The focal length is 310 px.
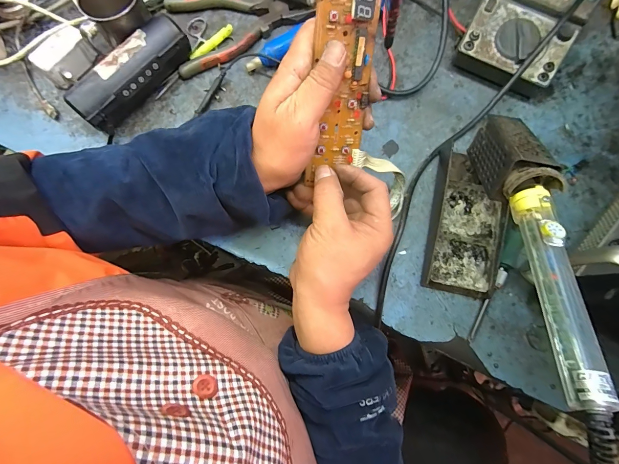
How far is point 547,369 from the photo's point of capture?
322 mm

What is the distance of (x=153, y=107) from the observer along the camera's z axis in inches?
15.56

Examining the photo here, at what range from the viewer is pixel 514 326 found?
1.093 feet

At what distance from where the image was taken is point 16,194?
0.259 meters

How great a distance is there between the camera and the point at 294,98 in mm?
238

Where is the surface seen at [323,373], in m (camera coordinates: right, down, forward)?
(0.011, 0.118, 0.262)

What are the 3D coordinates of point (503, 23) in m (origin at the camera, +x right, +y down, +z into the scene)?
(0.222, -0.239, 0.360)

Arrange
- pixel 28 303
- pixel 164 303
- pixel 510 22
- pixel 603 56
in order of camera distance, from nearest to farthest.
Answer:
pixel 28 303
pixel 164 303
pixel 510 22
pixel 603 56

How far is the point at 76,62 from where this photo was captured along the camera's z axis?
386 millimetres

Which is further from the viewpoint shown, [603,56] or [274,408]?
[603,56]

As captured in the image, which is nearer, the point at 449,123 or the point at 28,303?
the point at 28,303

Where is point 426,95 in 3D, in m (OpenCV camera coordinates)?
(0.146, -0.170, 0.392)

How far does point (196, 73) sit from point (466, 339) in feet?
1.471

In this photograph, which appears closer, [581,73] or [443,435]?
[581,73]

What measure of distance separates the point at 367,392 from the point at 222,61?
41.2 centimetres

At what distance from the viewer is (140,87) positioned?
1.201 feet

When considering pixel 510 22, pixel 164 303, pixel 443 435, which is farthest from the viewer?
pixel 443 435

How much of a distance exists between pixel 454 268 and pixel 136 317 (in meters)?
0.306

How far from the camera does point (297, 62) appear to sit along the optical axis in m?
0.241

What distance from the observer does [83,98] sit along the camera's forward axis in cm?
34.8

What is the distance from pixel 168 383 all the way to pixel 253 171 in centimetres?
16.2

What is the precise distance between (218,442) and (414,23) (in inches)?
19.50

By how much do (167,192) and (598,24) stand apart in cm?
55.6
